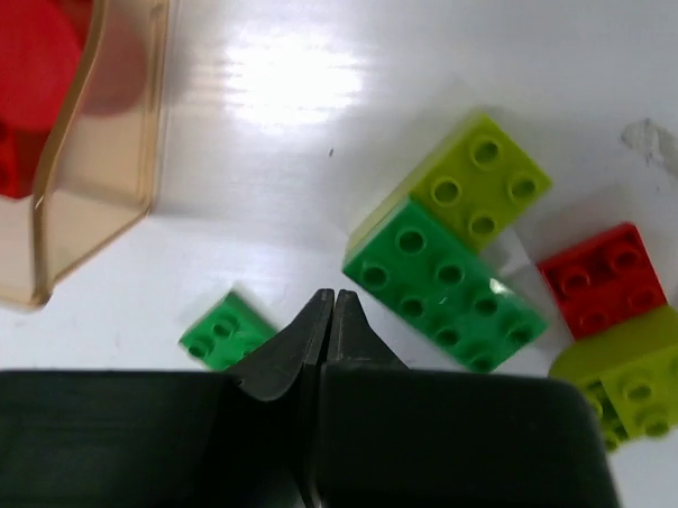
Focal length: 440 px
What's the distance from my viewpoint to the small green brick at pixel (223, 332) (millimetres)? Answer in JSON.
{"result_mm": 181}
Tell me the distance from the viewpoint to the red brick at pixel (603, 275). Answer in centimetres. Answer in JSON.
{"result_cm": 14}
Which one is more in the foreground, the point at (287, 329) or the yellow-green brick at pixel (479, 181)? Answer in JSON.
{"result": "point at (287, 329)"}
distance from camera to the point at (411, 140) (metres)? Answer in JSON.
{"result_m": 0.15}
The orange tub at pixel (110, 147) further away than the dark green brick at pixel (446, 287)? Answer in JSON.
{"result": true}
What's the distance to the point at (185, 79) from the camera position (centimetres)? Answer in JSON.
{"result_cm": 15}
